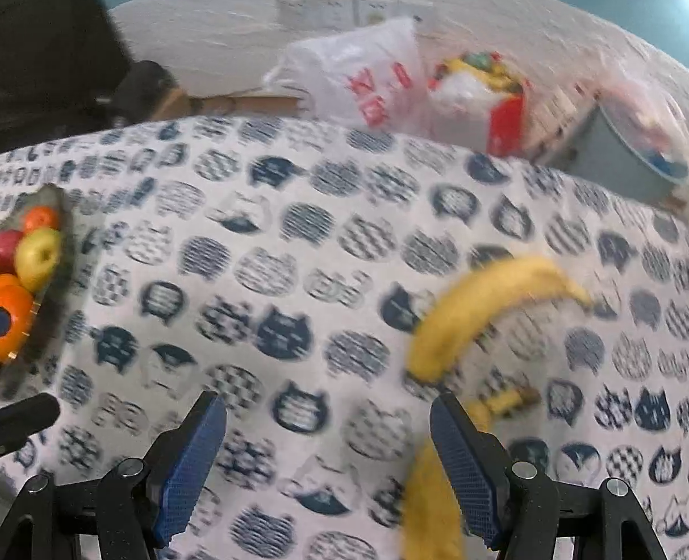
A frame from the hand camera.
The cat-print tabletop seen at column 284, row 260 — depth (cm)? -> It's roughly 25.8 cm from the lens.
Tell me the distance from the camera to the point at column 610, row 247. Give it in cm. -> 23.7 cm from the camera.
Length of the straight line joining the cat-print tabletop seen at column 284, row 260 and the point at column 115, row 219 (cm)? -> They're about 17.6 cm apart.
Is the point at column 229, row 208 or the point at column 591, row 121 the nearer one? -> The point at column 229, row 208 is nearer the lens.
